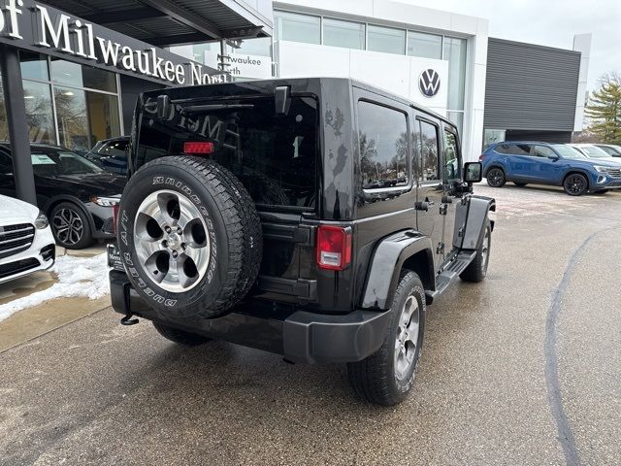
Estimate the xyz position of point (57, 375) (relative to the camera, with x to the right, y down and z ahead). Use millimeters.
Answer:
(-1793, 1009, 3189)

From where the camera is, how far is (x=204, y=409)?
276 cm

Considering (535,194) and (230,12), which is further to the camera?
(535,194)

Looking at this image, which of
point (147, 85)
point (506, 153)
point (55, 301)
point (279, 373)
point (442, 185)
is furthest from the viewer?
point (506, 153)

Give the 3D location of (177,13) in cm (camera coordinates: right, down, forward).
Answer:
(-295, -485, 993)

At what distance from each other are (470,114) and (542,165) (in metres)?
6.48

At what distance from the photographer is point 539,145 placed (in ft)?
50.9

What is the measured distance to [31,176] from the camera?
244 inches

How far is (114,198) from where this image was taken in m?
6.57

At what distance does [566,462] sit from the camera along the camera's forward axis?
7.52ft

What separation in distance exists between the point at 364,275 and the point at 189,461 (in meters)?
1.32

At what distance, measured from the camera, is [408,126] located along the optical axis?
3.13 meters

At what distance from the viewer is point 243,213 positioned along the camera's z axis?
7.45 feet

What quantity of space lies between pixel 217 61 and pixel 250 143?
1364 cm

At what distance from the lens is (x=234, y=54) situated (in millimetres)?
15508

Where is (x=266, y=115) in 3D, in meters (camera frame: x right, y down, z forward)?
(-0.24, -0.64, 2.45)

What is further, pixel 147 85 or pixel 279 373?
pixel 147 85

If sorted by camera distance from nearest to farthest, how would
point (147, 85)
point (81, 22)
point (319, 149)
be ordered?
point (319, 149) < point (81, 22) < point (147, 85)

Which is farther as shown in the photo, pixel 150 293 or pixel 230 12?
pixel 230 12

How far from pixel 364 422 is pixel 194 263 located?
1.35m

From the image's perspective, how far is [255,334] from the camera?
2.44 metres

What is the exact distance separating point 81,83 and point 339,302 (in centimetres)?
1245

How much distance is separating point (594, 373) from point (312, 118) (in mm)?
2725
